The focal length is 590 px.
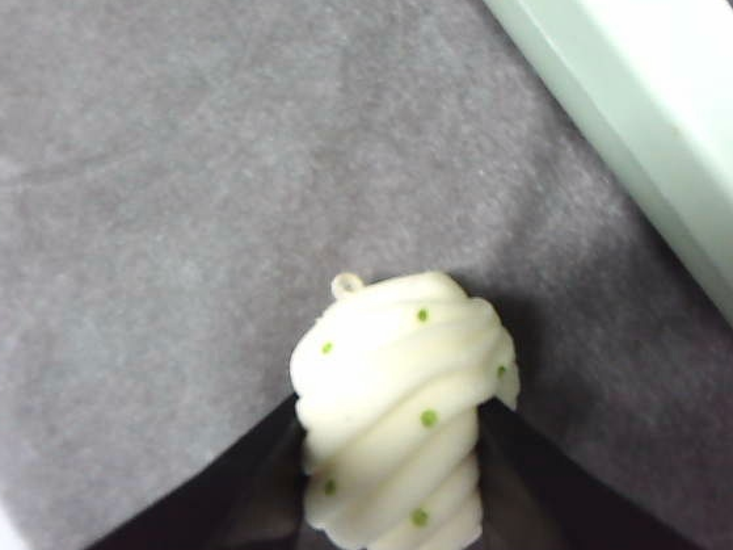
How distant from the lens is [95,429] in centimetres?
13.5

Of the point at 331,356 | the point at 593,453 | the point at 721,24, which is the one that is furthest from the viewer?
the point at 593,453

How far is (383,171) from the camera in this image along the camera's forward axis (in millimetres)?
138

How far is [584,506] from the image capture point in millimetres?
77

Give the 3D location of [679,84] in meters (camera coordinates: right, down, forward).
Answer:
(0.044, -0.027, 0.082)

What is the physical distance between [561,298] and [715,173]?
0.183 feet

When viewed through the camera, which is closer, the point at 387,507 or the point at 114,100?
the point at 387,507

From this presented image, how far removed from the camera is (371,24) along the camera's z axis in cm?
14.2

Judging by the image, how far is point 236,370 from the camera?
0.135 m

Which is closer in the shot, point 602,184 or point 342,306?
point 342,306

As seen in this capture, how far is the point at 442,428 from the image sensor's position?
102mm

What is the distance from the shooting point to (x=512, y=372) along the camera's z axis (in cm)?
11.5

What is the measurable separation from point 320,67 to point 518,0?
56mm

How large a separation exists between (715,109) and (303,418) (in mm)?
81

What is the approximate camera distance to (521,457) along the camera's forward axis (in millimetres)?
90

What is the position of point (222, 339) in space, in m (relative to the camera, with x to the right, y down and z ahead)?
(-0.033, 0.015, 0.136)

